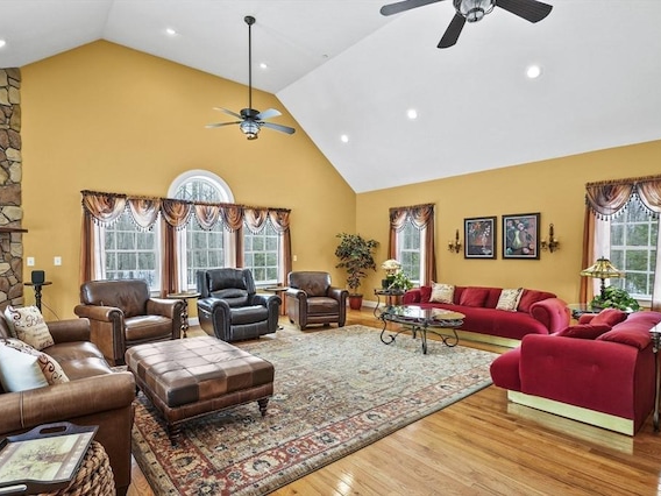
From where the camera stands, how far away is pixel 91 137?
5.67m

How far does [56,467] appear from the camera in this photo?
141 centimetres

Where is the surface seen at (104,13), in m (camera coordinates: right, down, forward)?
(-3.00, -3.10, 4.94)

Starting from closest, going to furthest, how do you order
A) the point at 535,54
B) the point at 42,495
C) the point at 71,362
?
the point at 42,495 < the point at 71,362 < the point at 535,54

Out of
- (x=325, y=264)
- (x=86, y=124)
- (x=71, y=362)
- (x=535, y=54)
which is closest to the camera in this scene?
(x=71, y=362)

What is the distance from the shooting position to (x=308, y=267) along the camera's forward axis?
8.31 metres

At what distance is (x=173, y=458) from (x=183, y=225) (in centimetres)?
463

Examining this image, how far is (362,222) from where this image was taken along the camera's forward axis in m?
9.22

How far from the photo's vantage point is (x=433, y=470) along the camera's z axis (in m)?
2.31

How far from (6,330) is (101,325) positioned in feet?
5.07

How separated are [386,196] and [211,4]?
514 centimetres

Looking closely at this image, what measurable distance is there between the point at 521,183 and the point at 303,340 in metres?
4.48

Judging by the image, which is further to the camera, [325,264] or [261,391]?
[325,264]

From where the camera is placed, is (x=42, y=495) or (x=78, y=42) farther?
(x=78, y=42)

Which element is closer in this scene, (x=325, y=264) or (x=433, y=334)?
(x=433, y=334)

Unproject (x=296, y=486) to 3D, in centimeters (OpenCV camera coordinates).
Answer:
(-20, 139, 217)

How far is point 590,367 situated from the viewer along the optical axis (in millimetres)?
2775

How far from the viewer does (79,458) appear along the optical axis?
1465 mm

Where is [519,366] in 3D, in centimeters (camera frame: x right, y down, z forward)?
(161, 101, 316)

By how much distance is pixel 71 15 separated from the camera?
453 cm

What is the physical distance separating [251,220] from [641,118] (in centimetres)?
624

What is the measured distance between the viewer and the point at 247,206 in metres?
7.23

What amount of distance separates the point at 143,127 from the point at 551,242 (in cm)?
687
